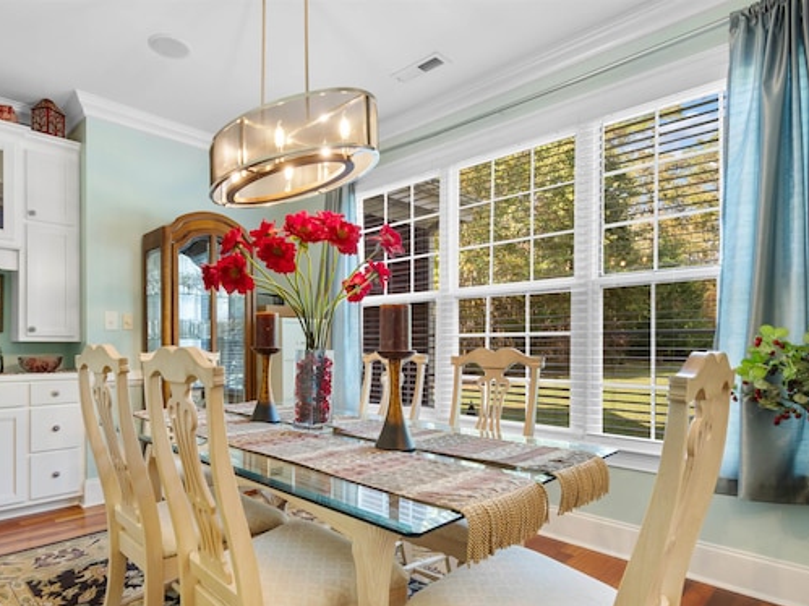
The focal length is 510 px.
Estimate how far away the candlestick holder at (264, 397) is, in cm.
216.1
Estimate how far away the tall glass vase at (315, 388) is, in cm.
199.2
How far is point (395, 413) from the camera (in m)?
1.663
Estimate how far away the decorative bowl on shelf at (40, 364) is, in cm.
345.3
